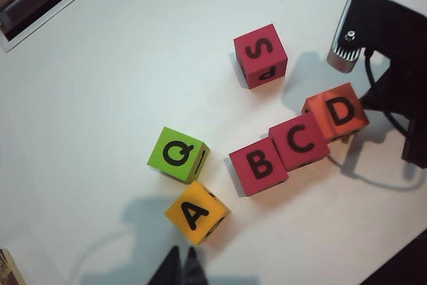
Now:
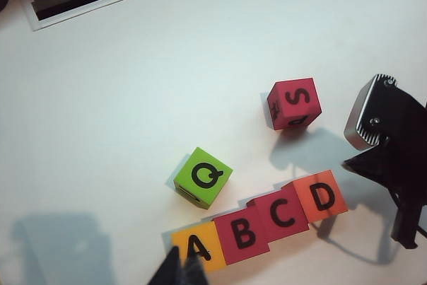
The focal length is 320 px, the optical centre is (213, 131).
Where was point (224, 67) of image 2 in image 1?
[187, 37]
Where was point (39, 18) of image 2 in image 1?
[9, 39]
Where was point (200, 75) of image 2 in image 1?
[164, 52]
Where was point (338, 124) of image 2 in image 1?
[318, 66]
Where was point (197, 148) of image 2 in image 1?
[164, 127]
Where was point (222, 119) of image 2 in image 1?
[194, 92]
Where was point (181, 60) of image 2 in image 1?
[143, 42]
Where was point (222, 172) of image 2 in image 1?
[192, 146]
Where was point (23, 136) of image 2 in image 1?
[18, 152]
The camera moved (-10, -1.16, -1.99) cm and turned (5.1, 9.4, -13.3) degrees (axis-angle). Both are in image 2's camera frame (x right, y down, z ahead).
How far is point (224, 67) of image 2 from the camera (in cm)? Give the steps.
Same point in image 1: (187, 37)
Lens distortion: small
With the camera's turn undone = (187, 37) rotated by (-5.1, -9.4, 13.3) degrees = (154, 56)
Shift in x = 154 - 224 = -70 px
Pixels from centre = 154 - 213 = -59 px
Depth = (focal length × move right - pixels from centre × move ahead) / shift = (320 × (-10) - (-59) × (-1.99)) / (-70) = (-3200 - 117.41) / (-70) = -3317.41 / (-70) = 47.4 cm
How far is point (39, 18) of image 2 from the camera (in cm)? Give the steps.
Same point in image 1: (9, 39)
Lens distortion: small
With the camera's turn undone = (9, 39) rotated by (-5.1, -9.4, 13.3) degrees = (-38, 5)
Shift in x = -38 - 39 = -77 px
Pixels from centre = -38 - 213 = -251 px
Depth = (focal length × move right - pixels from centre × move ahead) / shift = (320 × (-10) - (-251) × (-1.99)) / (-77) = (-3200 - 499.49) / (-77) = -3699.49 / (-77) = 48.0 cm
